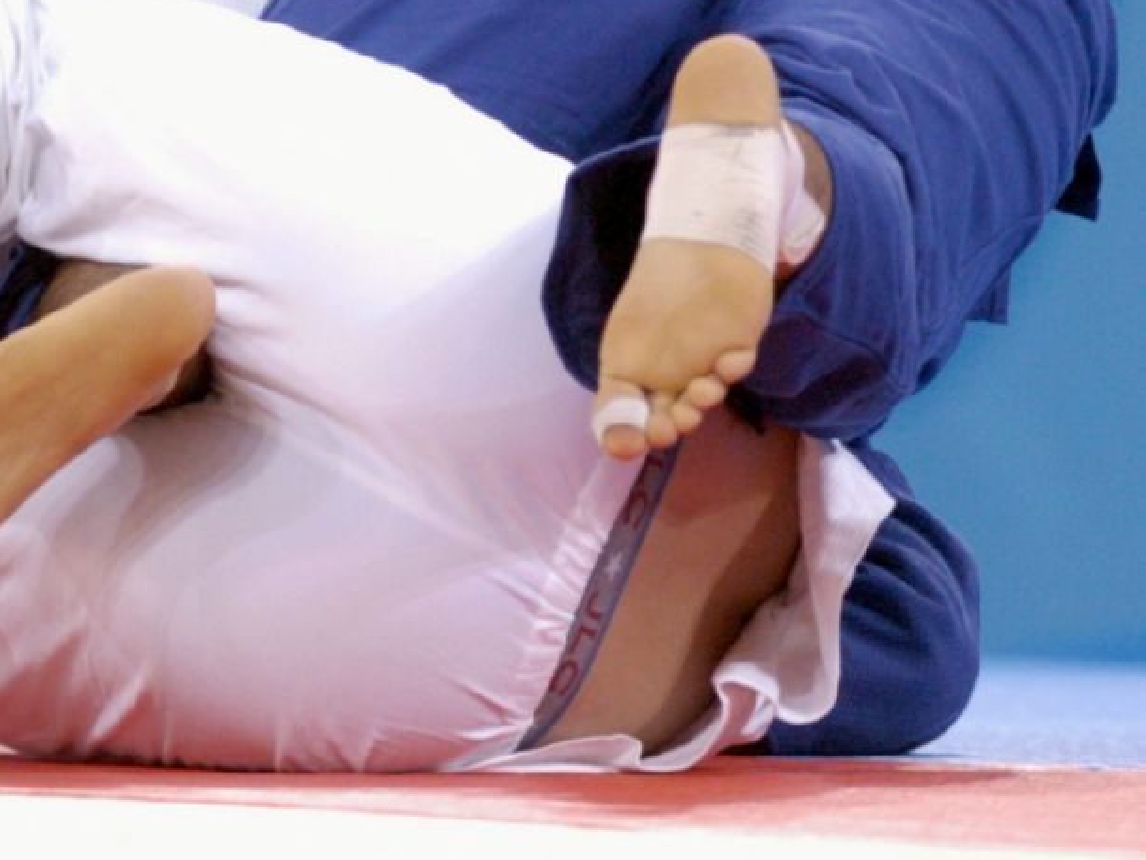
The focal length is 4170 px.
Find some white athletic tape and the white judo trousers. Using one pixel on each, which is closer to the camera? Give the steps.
White athletic tape: at (719, 187), depth ≈ 209.4 cm
White judo trousers: at (256, 492), depth ≈ 238.9 cm
Comparison: 209.4 < 238.9
Closer to the camera: white athletic tape
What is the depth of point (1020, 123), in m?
2.432
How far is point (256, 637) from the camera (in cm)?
236.3
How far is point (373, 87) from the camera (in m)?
2.414
